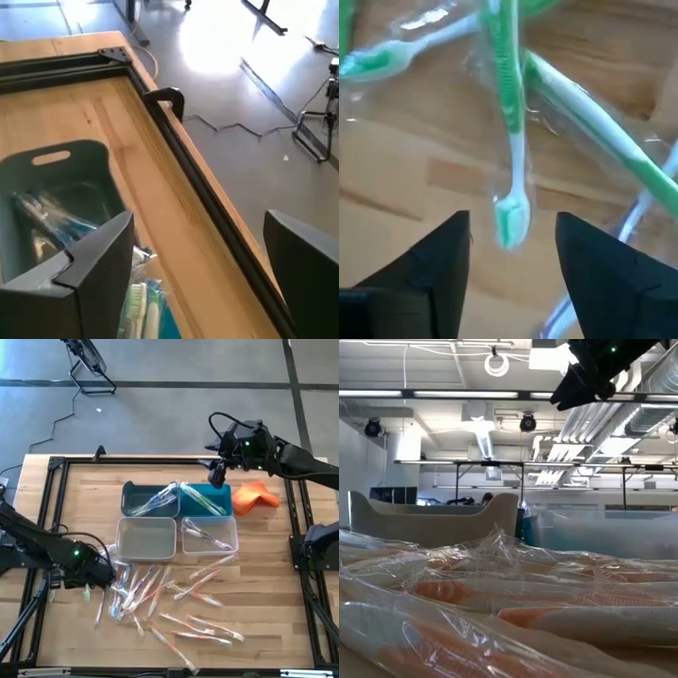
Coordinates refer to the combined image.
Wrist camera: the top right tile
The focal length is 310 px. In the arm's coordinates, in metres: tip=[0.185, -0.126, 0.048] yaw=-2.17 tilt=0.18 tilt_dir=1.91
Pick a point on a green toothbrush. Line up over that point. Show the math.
Green toothbrush: pixel (513, 113)
Going straight down, the gripper lands at: (515, 165)
Error right in the picture ≈ -0.002 m
Error up in the picture ≈ 0.028 m
Picture right, in the arm's axes = (cos(yaw), sin(yaw)) = (cos(-2.17), sin(-2.17)) = (-0.564, -0.826)
Picture up, in the arm's axes = (-sin(yaw), cos(yaw)) = (0.826, -0.564)
Move = error right × picture right + error up × picture up = -0.002 × (-0.564, -0.826) + 0.028 × (0.826, -0.564) = (0.024, -0.014) m
New position = tip + move = (0.185, -0.126) + (0.024, -0.014) = (0.209, -0.140) m
Distance to move = √(0.024² + (-0.014)²) = 0.028 m
Lined up before the move (within 0.02 m)? 0.028 ≥ 0.02, so no
